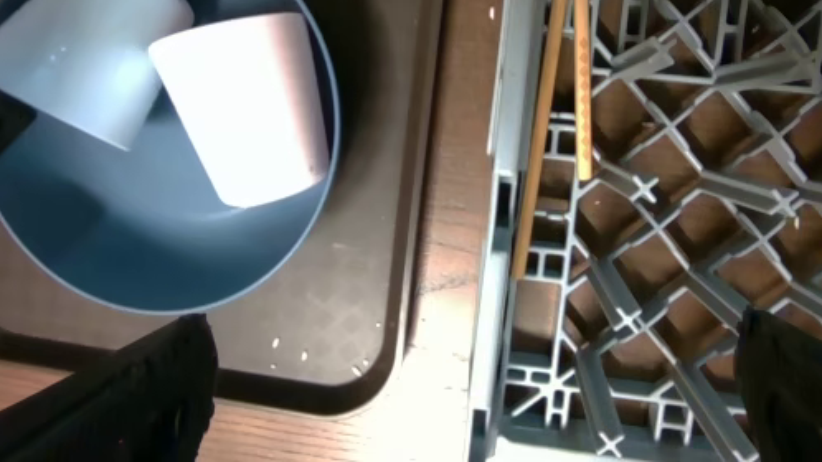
[request] Where is the chopsticks at (583, 66) relative to the dishwasher rack at (768, 116) in the image, left or right?
[reply] left
[request] Does 7 centimeters of forward motion undershoot the chopsticks at (583, 66), in terms of where the gripper's fingertips end up?
[reply] yes
